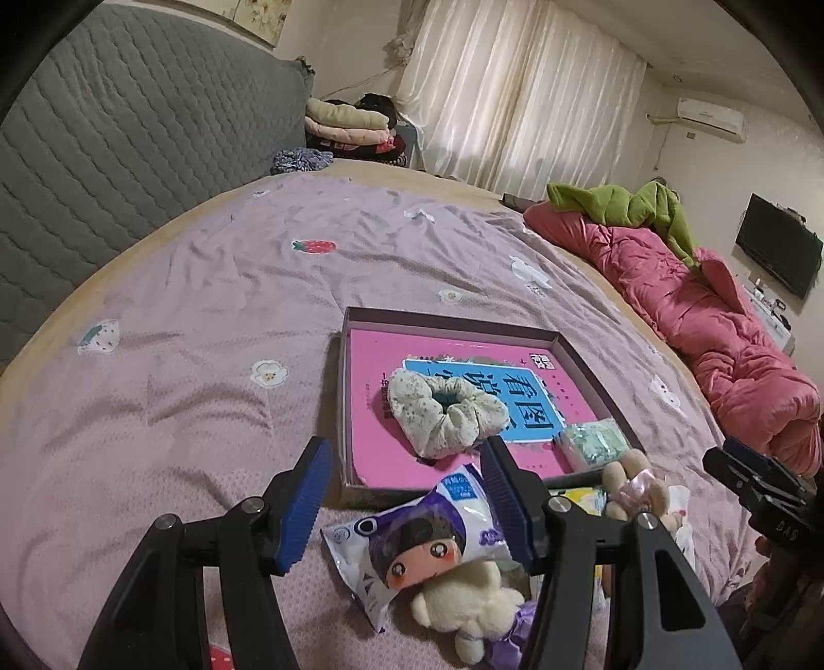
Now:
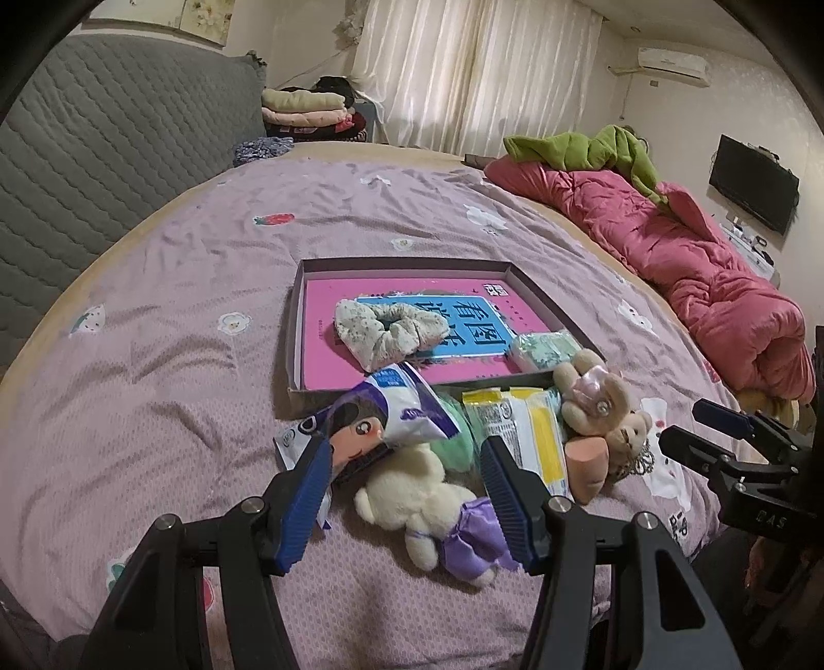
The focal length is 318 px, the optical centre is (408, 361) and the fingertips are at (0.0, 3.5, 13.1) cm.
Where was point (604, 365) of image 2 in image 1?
[647, 463]
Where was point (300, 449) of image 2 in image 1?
[355, 549]
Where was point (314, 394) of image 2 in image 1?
[373, 491]
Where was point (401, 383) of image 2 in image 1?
[473, 494]
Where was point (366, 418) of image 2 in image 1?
[441, 539]
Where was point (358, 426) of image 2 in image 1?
[433, 548]
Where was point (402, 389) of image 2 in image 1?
[474, 502]
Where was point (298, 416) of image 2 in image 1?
[349, 506]
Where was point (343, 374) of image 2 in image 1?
[396, 459]
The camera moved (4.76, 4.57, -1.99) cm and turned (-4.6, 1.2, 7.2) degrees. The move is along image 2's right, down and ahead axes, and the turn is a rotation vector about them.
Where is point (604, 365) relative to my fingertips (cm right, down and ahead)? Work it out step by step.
Same point in image 1: (647, 463)
Lens distortion: too large to triangulate
Depth ≈ 23.1 cm
Right of the camera ≈ 16.5 cm
Down from the camera ≈ 0.3 cm
From the fingertips = (right, down, depth) - fingertips = (16.5, 0.3, 23.1) - (0.0, 3.5, 13.1) = (16.5, -3.2, 10.0) cm
Between the fingers? no
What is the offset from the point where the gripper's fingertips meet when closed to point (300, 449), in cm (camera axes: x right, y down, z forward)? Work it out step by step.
Same point in image 1: (355, 549)
Lens distortion: too large to triangulate
Depth ≈ 19.3 cm
Right of the camera ≈ -7.1 cm
Down from the camera ≈ 5.7 cm
From the fingertips = (right, down, depth) - fingertips = (-7.1, 5.7, 19.3) - (0.0, 3.5, 13.1) = (-7.1, 2.2, 6.2) cm
Between the fingers? no
